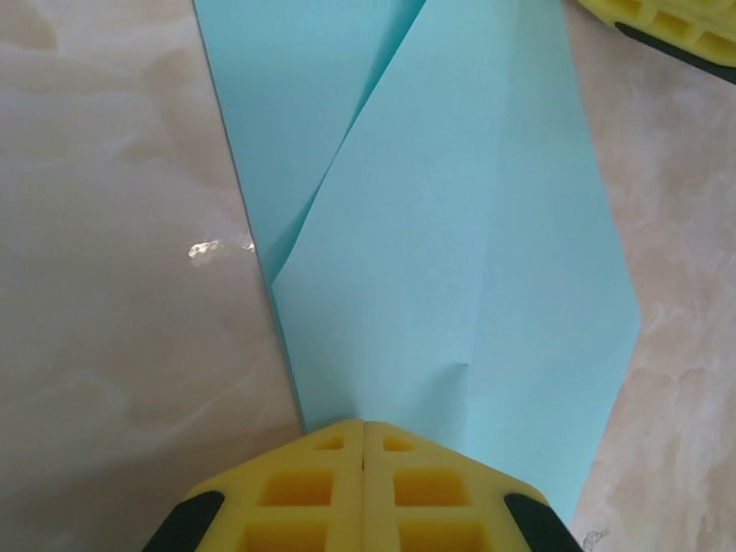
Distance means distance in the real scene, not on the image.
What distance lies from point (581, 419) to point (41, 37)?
15.1 centimetres

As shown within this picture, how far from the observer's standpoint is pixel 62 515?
0.07m

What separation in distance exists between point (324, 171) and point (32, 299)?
0.171 ft

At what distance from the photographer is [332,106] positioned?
0.09 metres

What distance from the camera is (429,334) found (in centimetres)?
10.3

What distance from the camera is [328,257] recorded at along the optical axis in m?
0.09

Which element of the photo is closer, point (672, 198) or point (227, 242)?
point (227, 242)

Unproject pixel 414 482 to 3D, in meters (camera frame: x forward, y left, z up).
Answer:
(0.071, -0.008, -0.032)

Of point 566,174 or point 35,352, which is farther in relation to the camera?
point 566,174

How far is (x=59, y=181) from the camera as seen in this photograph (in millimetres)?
66

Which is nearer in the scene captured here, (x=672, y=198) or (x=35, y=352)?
(x=35, y=352)

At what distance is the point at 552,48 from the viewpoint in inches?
4.55

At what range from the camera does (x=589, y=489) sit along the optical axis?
0.453 feet

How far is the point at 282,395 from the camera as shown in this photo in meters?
0.09

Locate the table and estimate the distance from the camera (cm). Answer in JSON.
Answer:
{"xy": [104, 299], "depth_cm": 7.0}

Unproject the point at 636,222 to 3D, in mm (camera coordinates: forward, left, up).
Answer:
(140, -86, 18)

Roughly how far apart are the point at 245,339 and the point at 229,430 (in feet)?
0.06
